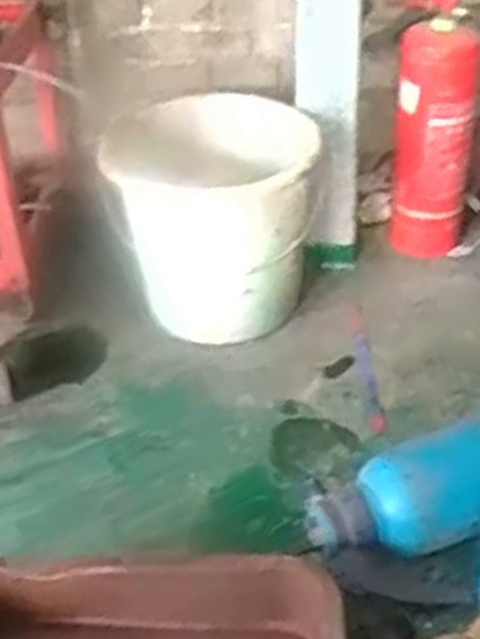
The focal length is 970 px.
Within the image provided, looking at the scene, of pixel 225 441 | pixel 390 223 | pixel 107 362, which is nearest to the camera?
pixel 225 441

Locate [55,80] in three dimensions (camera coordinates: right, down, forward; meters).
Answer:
(-0.295, -0.382, 1.556)

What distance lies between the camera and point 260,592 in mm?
1041

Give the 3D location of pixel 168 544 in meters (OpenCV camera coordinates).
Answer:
(-0.092, 0.292, 1.261)

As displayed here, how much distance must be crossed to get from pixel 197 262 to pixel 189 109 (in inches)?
11.22

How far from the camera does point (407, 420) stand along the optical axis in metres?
1.390

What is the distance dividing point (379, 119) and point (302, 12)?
317 mm

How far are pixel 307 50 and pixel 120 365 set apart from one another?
0.560 metres

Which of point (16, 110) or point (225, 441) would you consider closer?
point (225, 441)

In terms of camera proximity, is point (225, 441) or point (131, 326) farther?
point (131, 326)

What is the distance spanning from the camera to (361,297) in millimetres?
1619

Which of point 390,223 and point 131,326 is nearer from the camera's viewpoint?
point 131,326

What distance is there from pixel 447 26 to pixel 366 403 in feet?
1.990

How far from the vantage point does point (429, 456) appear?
1101 millimetres

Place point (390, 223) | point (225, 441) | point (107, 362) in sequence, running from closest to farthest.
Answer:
point (225, 441) → point (107, 362) → point (390, 223)

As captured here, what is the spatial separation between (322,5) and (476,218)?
19.74 inches

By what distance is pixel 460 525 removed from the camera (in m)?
1.107

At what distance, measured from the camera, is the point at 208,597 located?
1060mm

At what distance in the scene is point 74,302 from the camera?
1591mm

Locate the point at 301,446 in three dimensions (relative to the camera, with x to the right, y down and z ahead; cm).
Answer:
(8.6, 17.9, 135.6)

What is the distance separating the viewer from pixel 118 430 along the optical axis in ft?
4.564

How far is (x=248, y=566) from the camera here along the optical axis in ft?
3.447

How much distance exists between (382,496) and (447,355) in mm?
408
